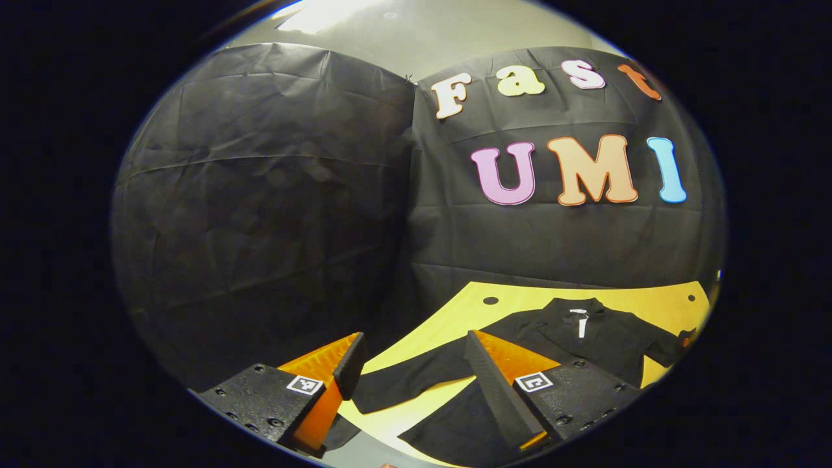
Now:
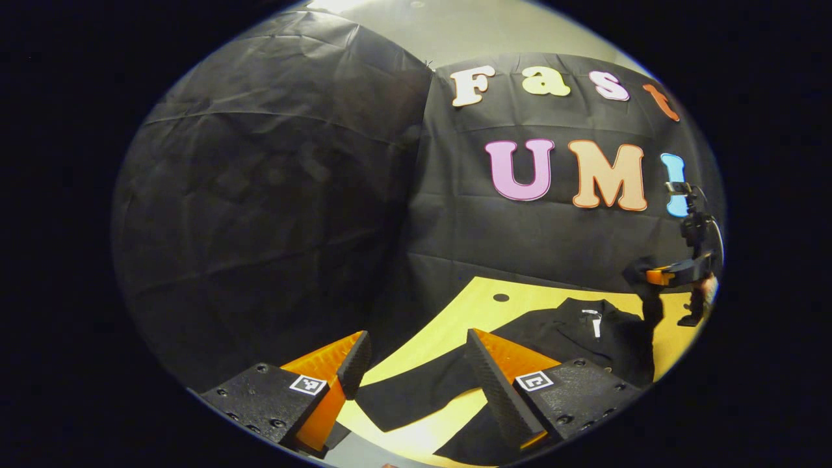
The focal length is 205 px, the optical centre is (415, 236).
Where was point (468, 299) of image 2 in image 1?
[459, 303]
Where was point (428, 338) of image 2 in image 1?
[417, 337]
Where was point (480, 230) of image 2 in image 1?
[474, 237]
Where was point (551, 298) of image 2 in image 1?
[540, 298]
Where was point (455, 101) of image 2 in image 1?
[438, 114]
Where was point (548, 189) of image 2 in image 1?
[533, 191]
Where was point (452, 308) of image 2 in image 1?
[442, 312]
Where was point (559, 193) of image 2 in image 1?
[545, 193]
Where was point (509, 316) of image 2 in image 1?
[495, 317]
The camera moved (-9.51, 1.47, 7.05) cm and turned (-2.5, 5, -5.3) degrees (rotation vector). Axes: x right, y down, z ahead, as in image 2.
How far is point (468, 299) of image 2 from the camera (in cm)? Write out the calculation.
In image 1: (459, 303)
Lens distortion: too large to triangulate
Estimated depth ~ 57.2 cm
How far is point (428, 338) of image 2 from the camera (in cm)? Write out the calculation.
In image 1: (417, 337)
Lens distortion: too large to triangulate
Estimated depth ~ 41.0 cm
